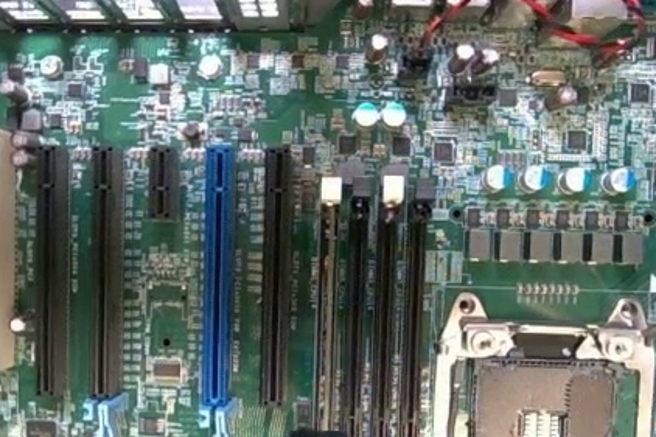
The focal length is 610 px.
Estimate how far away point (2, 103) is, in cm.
22.4
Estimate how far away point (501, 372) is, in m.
0.216
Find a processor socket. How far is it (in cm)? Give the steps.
Location: (546, 433)
Opposite edges: (432, 403), (651, 416)
Apparent size = sqrt((651 - 432)^2 + (416 - 403)^2) = 219 px
Physical size: about 7.7 cm
Distance from the camera = focal length * physical size / apparent size = 610 * 7.7 / 219 = 21.4 cm
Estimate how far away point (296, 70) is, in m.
0.218
